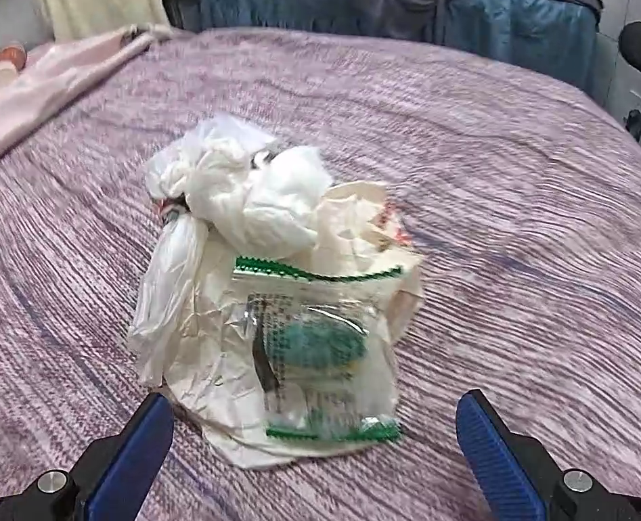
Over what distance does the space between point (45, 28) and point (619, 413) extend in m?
1.75

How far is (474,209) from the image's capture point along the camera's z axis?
193 millimetres

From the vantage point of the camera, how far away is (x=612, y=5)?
2.403ft

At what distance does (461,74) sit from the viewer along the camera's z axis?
0.28m

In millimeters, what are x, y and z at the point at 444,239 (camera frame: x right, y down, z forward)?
(58, -10, 189)

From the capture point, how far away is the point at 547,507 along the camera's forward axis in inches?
2.42

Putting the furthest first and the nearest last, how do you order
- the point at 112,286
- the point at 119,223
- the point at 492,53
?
the point at 492,53
the point at 119,223
the point at 112,286

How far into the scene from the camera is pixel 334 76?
310 mm

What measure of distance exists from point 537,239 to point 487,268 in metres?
0.03

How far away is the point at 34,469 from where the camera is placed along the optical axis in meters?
0.13

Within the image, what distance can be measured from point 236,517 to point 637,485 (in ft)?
0.49

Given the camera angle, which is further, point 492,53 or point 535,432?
point 492,53

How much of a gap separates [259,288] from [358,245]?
0.05m

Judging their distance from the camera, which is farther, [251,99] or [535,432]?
[251,99]

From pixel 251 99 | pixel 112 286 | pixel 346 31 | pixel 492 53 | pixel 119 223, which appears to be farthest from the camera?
pixel 346 31

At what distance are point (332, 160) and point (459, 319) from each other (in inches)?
4.73

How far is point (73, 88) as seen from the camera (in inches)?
18.32

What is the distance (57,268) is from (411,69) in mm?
282

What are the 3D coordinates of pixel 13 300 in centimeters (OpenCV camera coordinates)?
(-18.4, 2.0, 20.0)

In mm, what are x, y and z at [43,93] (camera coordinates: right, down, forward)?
(-370, -232, 439)

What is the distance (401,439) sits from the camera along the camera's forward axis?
153 millimetres

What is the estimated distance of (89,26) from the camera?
111.5 cm

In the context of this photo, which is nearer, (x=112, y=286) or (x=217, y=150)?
(x=217, y=150)
